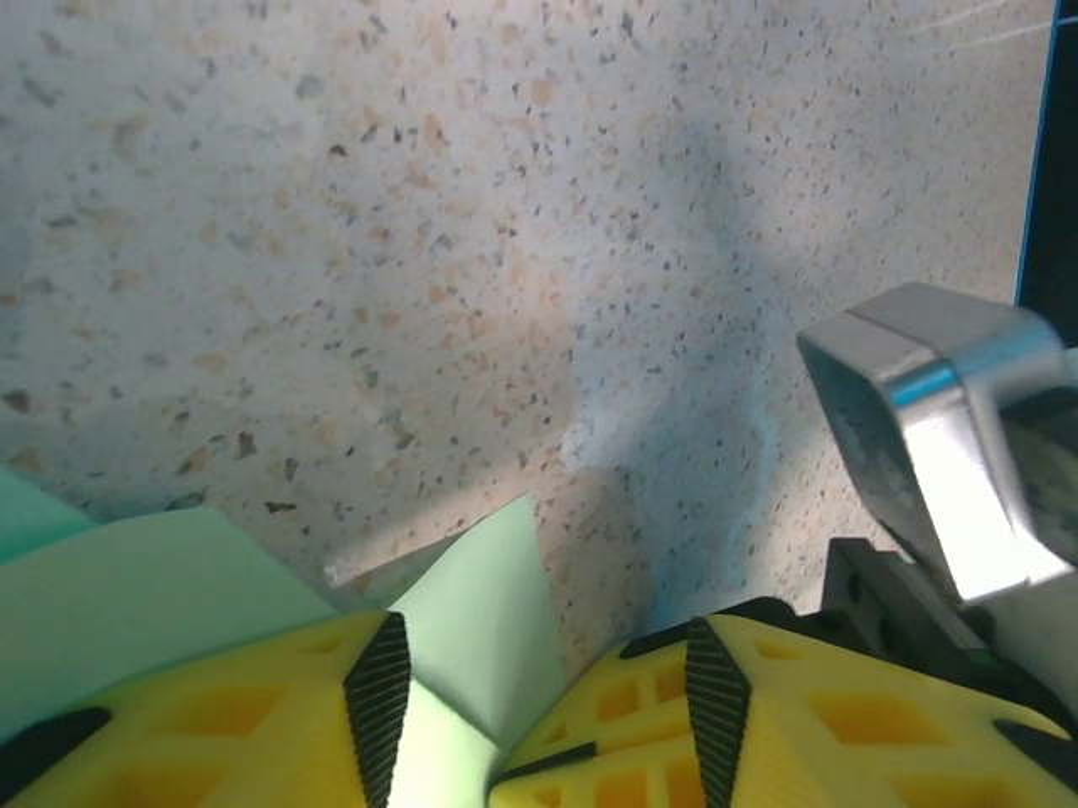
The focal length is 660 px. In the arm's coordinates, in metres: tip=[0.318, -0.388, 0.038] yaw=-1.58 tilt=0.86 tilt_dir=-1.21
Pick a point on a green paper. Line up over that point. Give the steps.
Green paper: at (118, 601)
Spot straight below the gripper: (436, 585)
Offset right in the picture ≈ -0.047 m
Offset up in the picture ≈ 0.018 m, after correcting for the viewing angle (in raw pixels, the point is below the landing spot)
Picture right, in the arm's axes = (cos(yaw), sin(yaw)) = (cos(-1.58), sin(-1.58)) = (-0.009, -1.000)
Picture up, in the arm's axes = (-sin(yaw), cos(yaw)) = (1.000, -0.009)
Move = offset right × picture right + offset up × picture up = -0.047 × (-0.009, -1.000) + 0.018 × (1.000, -0.009) = (0.018, 0.047) m
Target = tip + move = (0.318, -0.388) + (0.018, 0.047) = (0.336, -0.341) m
Length of the move = √(0.018² + 0.047²) = 0.050 m
Lined up already (within 0.02 m)? 0.050 ≥ 0.02, so no
